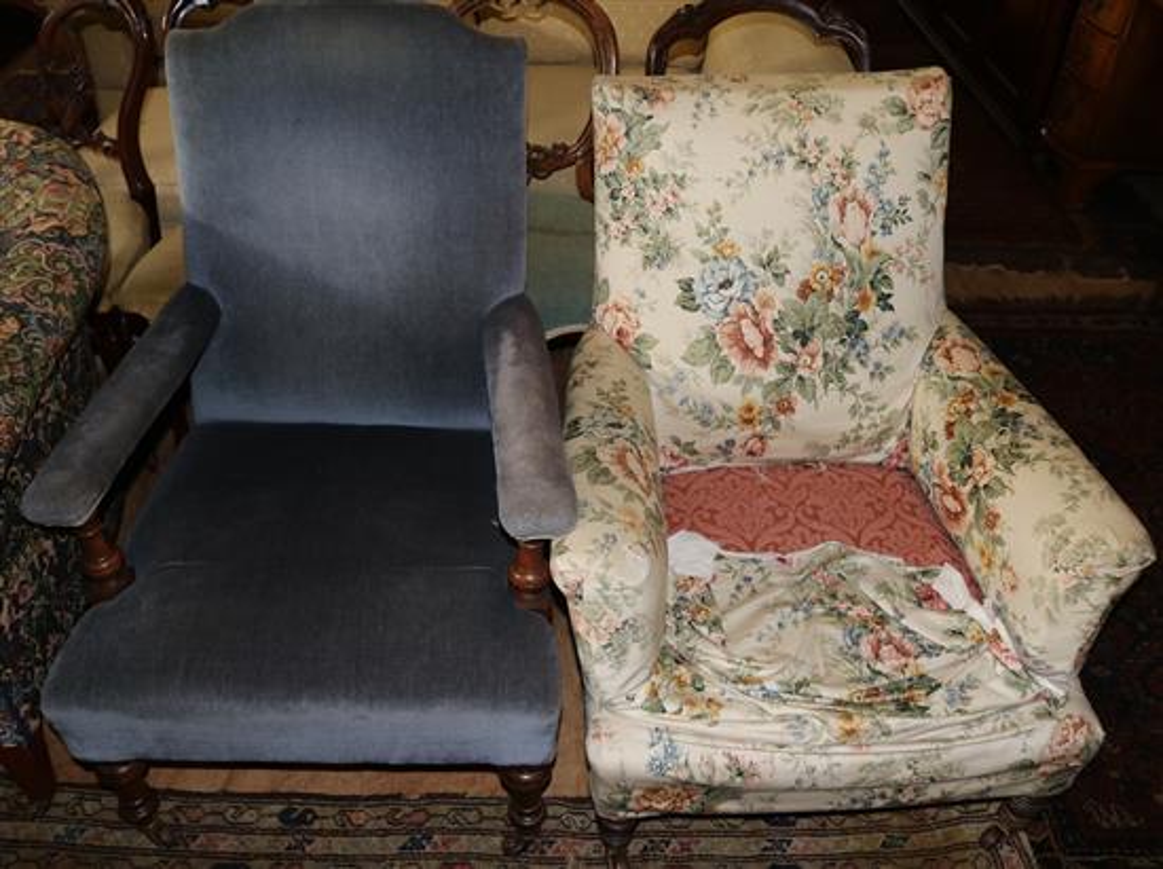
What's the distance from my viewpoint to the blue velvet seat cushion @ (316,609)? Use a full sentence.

In camera coordinates, the blue velvet seat cushion @ (316,609) has a depth of 2.03m.

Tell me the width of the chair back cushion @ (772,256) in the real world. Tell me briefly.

The estimated width of the chair back cushion @ (772,256) is 0.48m.

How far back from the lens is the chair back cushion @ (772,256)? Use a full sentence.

In camera coordinates, the chair back cushion @ (772,256) has a depth of 2.23m.

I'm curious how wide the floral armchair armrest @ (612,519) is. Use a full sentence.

The width across the floral armchair armrest @ (612,519) works out to 0.13m.

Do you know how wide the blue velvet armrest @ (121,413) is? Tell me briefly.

The blue velvet armrest @ (121,413) is roughly 0.08m across.

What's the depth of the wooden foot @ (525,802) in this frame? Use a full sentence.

The distance between the camera and the wooden foot @ (525,802) comes out to 2.16m.

